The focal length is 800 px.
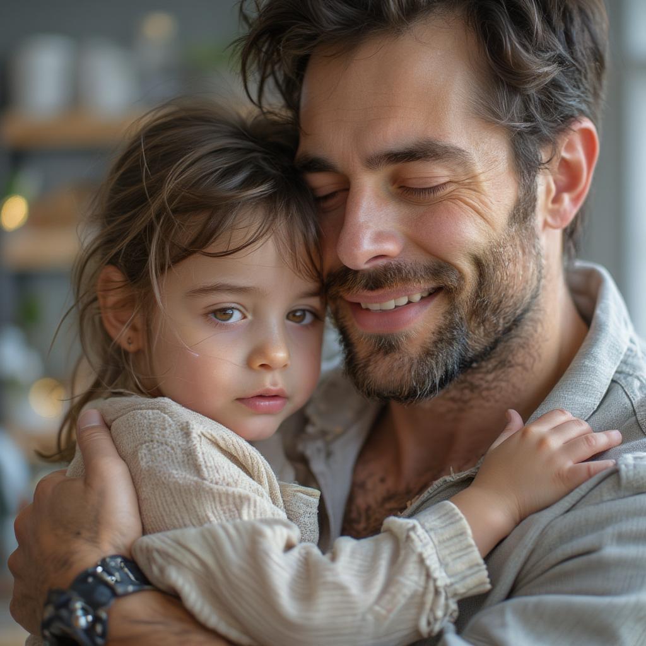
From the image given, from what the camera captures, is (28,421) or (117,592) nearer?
(117,592)

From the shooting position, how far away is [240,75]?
182 cm

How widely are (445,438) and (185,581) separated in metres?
0.77

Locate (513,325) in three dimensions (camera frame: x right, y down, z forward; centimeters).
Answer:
(37, 1, 157)

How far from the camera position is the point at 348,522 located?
162 cm

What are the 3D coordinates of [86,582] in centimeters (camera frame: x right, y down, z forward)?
(-32, 35, 109)

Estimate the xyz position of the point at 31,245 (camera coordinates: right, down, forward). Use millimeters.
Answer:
(-1414, -374, 3869)

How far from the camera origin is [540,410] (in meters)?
1.36

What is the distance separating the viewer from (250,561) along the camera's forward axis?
41.8 inches

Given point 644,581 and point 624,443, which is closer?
point 644,581

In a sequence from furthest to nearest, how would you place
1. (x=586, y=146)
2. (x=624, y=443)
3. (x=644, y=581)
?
(x=586, y=146) → (x=624, y=443) → (x=644, y=581)

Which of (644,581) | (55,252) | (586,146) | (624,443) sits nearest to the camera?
(644,581)

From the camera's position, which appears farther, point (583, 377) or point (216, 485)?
point (583, 377)

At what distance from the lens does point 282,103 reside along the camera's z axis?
182 cm

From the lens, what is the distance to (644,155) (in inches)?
155

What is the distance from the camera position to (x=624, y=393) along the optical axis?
53.5 inches

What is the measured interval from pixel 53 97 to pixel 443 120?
10.2 ft

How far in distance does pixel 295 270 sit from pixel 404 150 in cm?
29

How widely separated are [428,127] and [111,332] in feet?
2.30

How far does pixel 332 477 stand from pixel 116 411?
50cm

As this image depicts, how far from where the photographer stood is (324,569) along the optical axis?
1071mm

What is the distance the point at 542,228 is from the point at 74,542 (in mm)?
1059

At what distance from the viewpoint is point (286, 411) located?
1501mm
